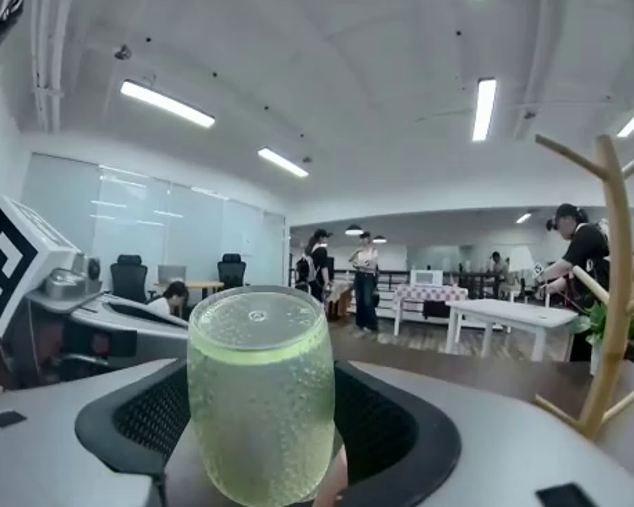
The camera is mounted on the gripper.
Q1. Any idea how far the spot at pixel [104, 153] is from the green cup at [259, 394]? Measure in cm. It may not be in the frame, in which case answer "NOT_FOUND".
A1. 377

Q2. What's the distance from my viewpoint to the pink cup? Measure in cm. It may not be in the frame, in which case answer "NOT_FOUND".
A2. NOT_FOUND

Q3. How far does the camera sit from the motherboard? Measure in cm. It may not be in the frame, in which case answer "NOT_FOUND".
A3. NOT_FOUND

